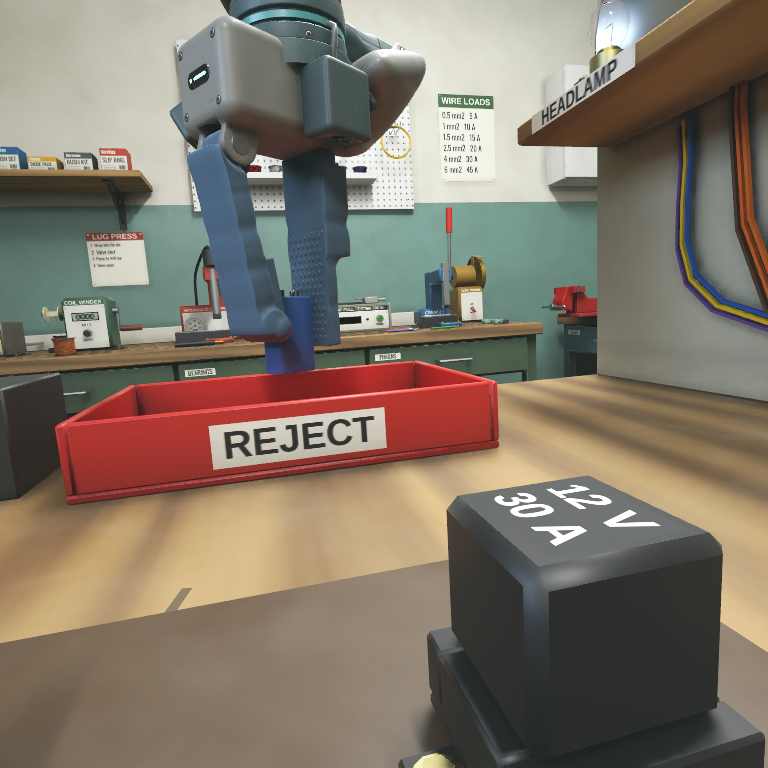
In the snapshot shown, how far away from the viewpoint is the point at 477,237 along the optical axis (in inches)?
90.39

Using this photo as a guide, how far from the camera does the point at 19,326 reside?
5.354 feet

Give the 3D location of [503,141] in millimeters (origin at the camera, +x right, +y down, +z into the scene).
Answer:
(538, -1091, 2270)

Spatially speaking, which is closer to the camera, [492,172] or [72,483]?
[72,483]

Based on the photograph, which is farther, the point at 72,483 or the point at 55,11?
the point at 55,11

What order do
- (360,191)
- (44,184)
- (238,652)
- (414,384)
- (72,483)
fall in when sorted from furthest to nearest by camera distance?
(360,191) > (44,184) > (414,384) > (72,483) > (238,652)

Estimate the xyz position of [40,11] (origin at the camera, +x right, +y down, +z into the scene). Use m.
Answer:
(-1.219, -1.322, 1.790)

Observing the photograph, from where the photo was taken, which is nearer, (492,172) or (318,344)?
(318,344)

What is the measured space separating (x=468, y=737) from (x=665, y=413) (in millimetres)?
293

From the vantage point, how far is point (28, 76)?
1.81 m

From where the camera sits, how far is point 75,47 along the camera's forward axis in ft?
6.00

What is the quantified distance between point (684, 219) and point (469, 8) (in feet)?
7.67

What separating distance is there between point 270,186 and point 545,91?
1.33 metres

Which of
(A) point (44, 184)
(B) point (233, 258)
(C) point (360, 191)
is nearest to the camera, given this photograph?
(B) point (233, 258)

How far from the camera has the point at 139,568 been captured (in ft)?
0.51

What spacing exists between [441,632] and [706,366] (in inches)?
14.09

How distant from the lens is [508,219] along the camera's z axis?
2.32 metres

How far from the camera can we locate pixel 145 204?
6.393 ft

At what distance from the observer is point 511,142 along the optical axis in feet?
7.48

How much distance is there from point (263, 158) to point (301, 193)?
1.93 meters

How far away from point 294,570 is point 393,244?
2.16 metres

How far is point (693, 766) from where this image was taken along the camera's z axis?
0.200ft

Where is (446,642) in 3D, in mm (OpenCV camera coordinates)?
(10, 43, 85)
